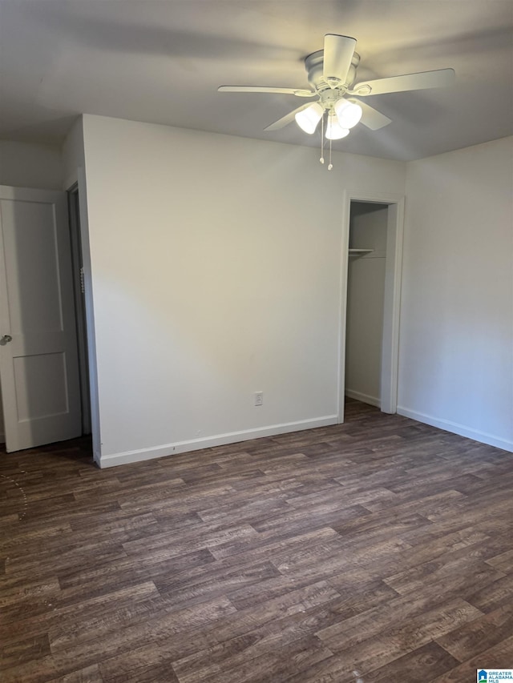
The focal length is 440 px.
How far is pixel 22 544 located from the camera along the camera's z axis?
8.09 ft

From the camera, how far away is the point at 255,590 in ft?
6.93

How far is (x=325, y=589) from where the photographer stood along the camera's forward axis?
212 cm

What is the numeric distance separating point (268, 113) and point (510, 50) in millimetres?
1459

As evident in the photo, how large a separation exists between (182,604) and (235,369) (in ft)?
6.90

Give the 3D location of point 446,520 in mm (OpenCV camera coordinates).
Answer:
(1164, 1098, 2721)

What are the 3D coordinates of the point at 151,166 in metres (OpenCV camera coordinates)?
(-0.79, -1.32, 3.36)

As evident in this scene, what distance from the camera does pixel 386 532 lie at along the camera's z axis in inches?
102

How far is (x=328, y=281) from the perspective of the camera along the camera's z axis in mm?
4258

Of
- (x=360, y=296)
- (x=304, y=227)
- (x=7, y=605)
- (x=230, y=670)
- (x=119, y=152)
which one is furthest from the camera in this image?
(x=360, y=296)

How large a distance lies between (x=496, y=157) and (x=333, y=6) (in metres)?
2.53

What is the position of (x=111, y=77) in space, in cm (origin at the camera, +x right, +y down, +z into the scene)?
(-82, -150, 250)

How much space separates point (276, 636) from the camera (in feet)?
6.05

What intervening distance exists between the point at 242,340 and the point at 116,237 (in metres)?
1.34

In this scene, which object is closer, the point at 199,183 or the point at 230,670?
the point at 230,670

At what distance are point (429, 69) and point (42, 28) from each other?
195 cm

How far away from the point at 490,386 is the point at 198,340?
2.58 metres

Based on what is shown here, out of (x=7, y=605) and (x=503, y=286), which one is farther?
(x=503, y=286)

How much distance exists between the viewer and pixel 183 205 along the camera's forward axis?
3.50m

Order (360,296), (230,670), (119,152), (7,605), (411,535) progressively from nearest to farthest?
(230,670), (7,605), (411,535), (119,152), (360,296)

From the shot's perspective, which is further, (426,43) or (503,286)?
(503,286)

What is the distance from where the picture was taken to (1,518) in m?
2.74

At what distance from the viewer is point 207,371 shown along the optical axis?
3.77 meters
